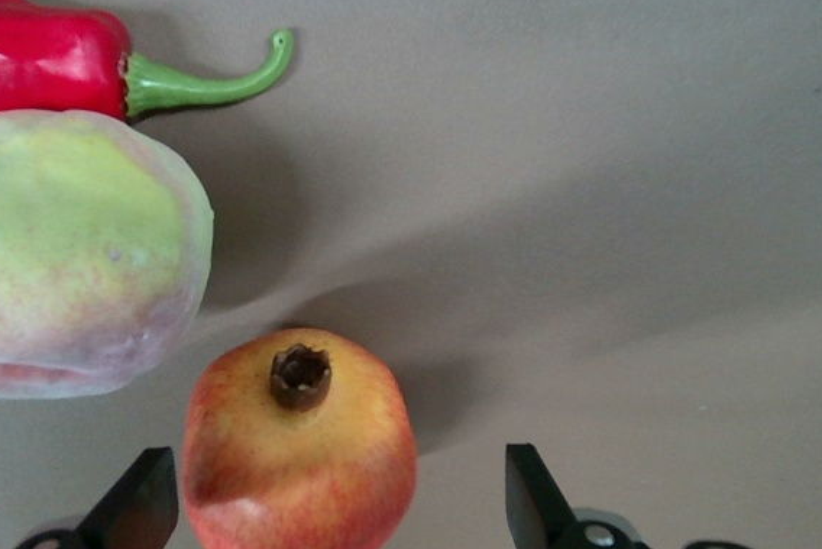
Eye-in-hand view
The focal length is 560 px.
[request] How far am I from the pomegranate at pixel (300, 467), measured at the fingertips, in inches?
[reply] 1 inch
